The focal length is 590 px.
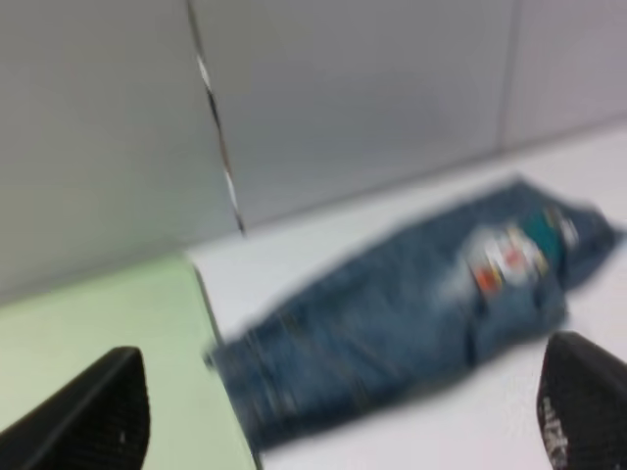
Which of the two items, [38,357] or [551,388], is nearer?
[551,388]

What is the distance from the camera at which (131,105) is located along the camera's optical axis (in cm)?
57.9

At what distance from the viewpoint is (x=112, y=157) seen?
60.8cm

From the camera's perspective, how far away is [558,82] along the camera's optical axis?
76.1 cm

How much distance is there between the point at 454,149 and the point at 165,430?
0.491 m

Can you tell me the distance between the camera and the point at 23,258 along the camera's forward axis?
64.3 centimetres

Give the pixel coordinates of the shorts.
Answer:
(411, 305)

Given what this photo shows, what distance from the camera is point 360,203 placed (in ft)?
2.514

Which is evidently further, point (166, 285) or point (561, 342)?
point (166, 285)

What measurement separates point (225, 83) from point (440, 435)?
1.263 ft

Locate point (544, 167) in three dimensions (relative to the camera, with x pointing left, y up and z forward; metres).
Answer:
(-0.296, 0.090, 0.782)

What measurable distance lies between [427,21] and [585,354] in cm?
59.0

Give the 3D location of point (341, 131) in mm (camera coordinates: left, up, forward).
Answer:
(-28, 121, 685)

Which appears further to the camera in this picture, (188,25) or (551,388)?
(188,25)

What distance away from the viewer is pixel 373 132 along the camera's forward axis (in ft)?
2.307

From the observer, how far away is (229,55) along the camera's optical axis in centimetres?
58.1

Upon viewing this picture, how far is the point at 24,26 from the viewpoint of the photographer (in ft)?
1.650

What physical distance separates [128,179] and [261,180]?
146mm
